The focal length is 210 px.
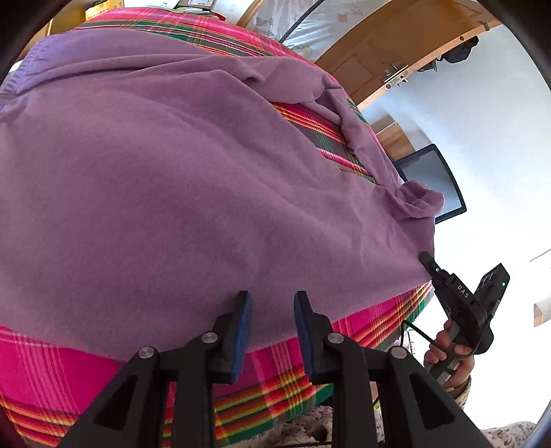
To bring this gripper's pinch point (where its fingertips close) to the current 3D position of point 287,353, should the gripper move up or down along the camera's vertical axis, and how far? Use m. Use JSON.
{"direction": "down", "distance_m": 0.043}

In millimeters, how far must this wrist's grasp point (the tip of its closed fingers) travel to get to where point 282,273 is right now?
17

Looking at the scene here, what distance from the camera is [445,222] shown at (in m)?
0.911

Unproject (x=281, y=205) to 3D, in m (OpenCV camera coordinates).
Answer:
(0.006, -0.025, 0.143)

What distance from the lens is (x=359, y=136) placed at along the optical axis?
296mm

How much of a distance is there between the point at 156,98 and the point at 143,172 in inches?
3.23

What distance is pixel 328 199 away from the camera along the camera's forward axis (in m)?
0.189

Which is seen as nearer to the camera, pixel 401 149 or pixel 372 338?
pixel 372 338

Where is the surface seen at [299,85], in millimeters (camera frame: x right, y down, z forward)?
(35, -204, 219)

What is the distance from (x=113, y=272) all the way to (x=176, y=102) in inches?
5.25

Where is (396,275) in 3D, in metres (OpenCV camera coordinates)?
(0.142, 0.039, 0.211)

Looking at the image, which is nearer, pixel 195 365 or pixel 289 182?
pixel 195 365

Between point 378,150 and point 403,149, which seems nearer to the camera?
point 378,150

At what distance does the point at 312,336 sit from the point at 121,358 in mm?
97

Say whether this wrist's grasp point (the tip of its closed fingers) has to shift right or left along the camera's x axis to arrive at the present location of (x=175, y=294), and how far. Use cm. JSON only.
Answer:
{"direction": "left", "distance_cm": 5.0}

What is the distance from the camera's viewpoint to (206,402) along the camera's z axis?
0.149 ft

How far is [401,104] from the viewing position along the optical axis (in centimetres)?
100.9

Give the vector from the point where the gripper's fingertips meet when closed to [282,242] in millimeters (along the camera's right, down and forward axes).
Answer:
(6, -34, 8)

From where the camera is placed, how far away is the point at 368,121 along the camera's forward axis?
4.096ft

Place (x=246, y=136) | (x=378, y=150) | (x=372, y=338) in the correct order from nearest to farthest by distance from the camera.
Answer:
(x=246, y=136) < (x=372, y=338) < (x=378, y=150)

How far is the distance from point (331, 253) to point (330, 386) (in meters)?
0.113

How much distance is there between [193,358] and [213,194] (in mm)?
86

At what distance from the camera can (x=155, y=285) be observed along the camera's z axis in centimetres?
9.3

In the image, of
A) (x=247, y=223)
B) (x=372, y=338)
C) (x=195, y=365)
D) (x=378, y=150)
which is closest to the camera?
(x=195, y=365)

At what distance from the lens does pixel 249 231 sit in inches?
4.98

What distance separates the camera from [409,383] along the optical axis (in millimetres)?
48

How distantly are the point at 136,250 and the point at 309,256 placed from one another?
112 mm
